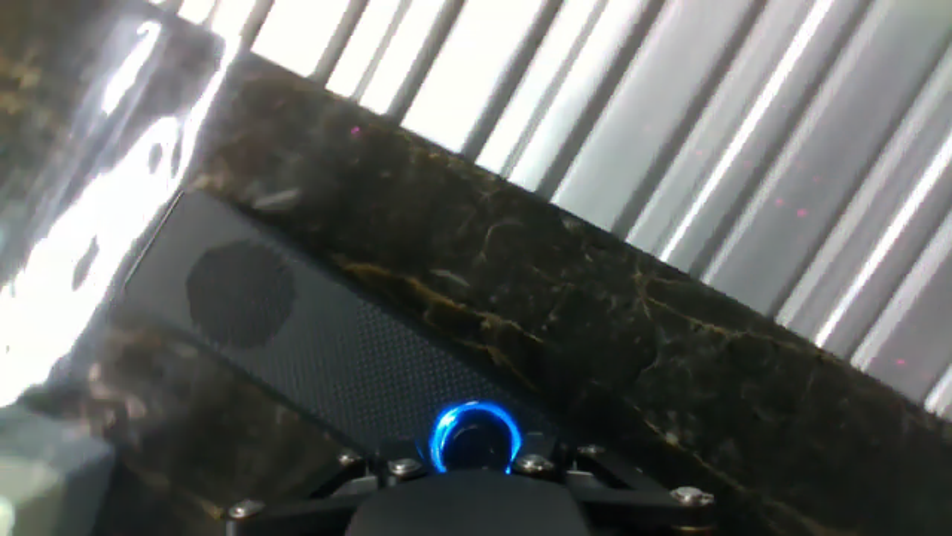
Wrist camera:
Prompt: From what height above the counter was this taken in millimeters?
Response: 300 millimetres

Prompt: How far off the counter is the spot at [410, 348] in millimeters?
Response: 52 millimetres

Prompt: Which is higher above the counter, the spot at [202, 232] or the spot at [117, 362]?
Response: the spot at [202, 232]

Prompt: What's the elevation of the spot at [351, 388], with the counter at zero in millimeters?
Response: 53 millimetres

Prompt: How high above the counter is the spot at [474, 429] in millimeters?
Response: 88 millimetres

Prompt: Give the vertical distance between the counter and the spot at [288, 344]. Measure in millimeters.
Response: 51 millimetres

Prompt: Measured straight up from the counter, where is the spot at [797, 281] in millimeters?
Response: 0 millimetres

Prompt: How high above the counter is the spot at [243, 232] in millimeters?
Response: 49 millimetres

